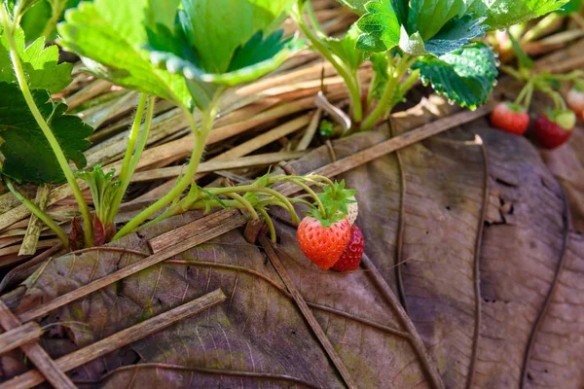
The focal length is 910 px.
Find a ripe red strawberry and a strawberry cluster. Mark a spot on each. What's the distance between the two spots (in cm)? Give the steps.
Ripe red strawberry: pixel (323, 240), depth ≈ 43.3 cm
Strawberry cluster: pixel (548, 86), depth ≈ 66.7 cm
Gap in the image plane ≈ 20.1 cm
Depth gap = 66.7 - 43.3 = 23.4 cm
Total distance = √(gap in the image plane² + depth gap²) = √(20.1² + 23.4²) = 30.8 cm
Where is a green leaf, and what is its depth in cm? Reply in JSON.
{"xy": [244, 57], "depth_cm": 37.7}
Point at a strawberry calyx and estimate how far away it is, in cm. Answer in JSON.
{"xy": [333, 203], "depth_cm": 44.1}
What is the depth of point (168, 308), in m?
0.414
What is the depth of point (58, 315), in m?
0.395
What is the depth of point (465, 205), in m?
0.540
